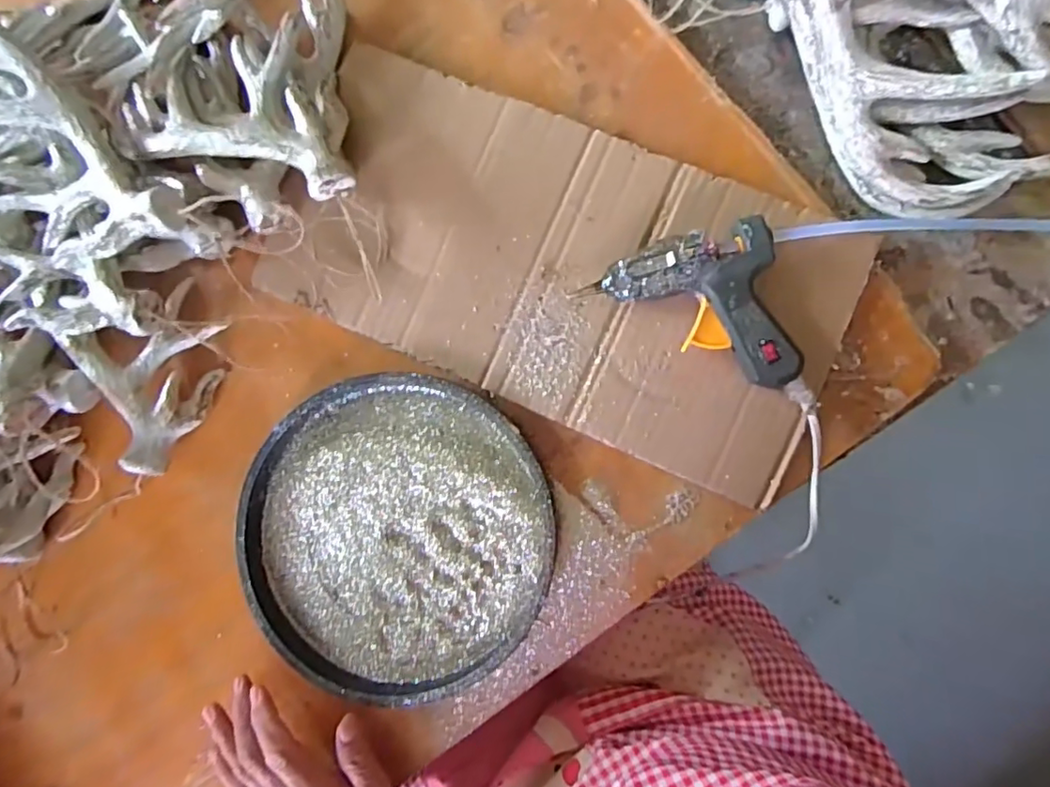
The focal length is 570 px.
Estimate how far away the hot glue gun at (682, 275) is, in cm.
38.7
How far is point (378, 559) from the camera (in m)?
0.41
